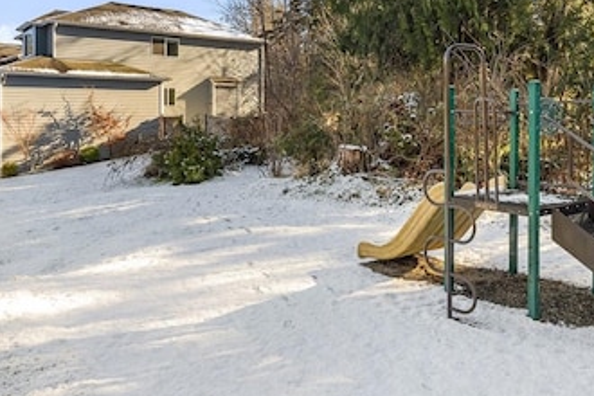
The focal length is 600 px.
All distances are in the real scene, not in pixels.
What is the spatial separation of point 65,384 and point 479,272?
4.40 metres

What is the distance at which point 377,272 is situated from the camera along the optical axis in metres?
7.10

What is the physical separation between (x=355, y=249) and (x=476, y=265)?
67.1 inches

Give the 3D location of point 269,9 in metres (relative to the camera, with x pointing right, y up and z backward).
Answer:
(-1.16, 8.09, -25.44)

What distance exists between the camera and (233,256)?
8.24 metres

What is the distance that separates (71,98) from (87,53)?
116 inches

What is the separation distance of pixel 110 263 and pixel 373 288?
3657 mm

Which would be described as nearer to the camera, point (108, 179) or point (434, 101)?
point (434, 101)

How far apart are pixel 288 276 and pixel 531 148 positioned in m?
3.36

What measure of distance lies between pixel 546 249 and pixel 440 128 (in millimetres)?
4684

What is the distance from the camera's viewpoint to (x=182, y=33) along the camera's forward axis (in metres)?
25.8

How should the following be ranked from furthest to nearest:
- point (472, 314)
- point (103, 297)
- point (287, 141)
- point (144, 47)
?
point (144, 47), point (287, 141), point (103, 297), point (472, 314)

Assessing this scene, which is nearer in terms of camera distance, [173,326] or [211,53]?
[173,326]

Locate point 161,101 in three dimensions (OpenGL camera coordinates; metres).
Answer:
(-5.37, 3.95, -24.95)

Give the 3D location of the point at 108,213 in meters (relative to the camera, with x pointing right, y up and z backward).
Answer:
(-3.54, -0.25, -12.27)

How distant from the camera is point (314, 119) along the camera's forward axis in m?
14.1

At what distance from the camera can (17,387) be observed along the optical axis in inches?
186

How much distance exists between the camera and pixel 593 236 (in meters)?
4.83

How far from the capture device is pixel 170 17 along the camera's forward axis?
92.3 ft

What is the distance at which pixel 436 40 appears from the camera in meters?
11.4

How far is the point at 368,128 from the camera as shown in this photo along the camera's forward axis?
1318 cm

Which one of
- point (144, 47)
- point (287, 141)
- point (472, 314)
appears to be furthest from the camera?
point (144, 47)

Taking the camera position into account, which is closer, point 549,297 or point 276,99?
point 549,297
